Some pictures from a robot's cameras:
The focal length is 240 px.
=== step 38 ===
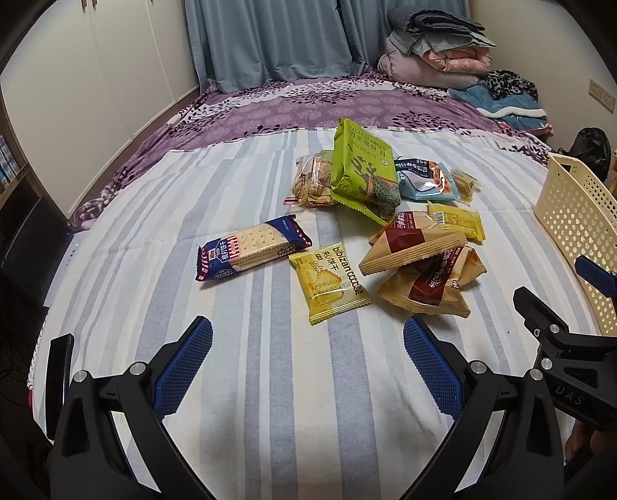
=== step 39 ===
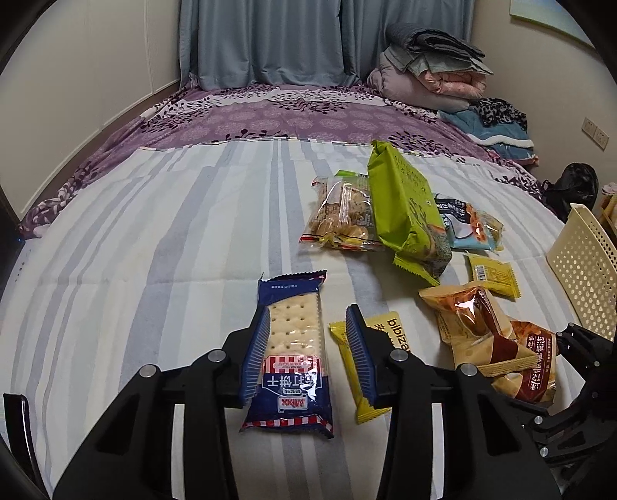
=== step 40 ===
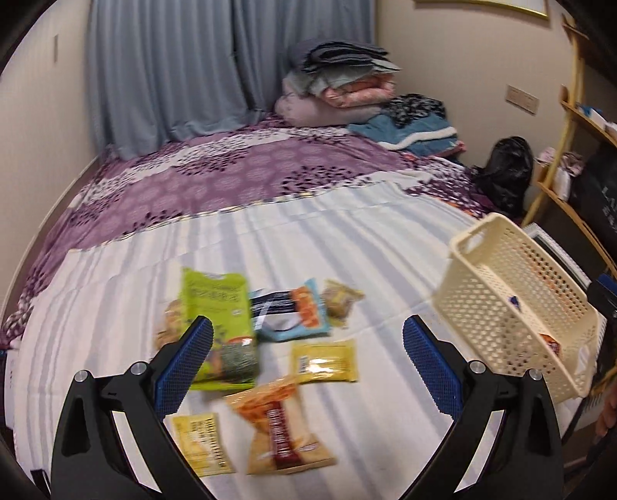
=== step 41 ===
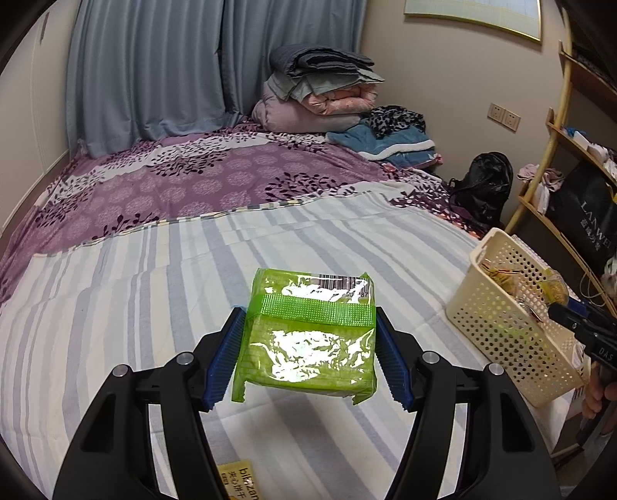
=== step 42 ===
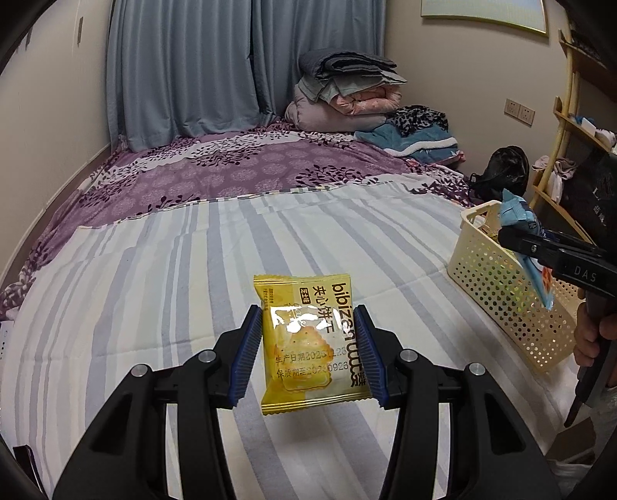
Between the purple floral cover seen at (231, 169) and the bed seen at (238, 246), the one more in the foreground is the bed.
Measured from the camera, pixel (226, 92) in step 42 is 43.9 inches away.
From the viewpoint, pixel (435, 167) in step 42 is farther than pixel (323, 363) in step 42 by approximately 36.3 inches.
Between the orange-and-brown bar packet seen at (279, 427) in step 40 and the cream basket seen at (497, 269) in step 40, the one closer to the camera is the orange-and-brown bar packet.
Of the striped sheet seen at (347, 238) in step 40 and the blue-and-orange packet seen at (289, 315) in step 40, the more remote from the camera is the striped sheet.
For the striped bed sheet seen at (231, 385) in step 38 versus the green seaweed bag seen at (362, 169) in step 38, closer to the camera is the striped bed sheet.
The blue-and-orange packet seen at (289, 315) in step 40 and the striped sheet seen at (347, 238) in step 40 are 8.2 inches apart.
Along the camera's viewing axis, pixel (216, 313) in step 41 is 11.2 inches out.
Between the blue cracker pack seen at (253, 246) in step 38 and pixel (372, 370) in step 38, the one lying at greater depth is the blue cracker pack seen at (253, 246) in step 38.
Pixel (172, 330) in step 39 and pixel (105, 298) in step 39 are 3.6 inches apart.
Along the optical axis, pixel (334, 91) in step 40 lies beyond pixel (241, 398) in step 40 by 32.4 inches.
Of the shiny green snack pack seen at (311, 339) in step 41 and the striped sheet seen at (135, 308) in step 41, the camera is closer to the shiny green snack pack.
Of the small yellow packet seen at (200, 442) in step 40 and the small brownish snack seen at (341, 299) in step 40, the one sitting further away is the small brownish snack.
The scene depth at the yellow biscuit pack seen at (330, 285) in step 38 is 8.2 inches.
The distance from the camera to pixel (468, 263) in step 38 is 7.2 inches.
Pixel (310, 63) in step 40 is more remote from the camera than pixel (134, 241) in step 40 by 14.9 inches.
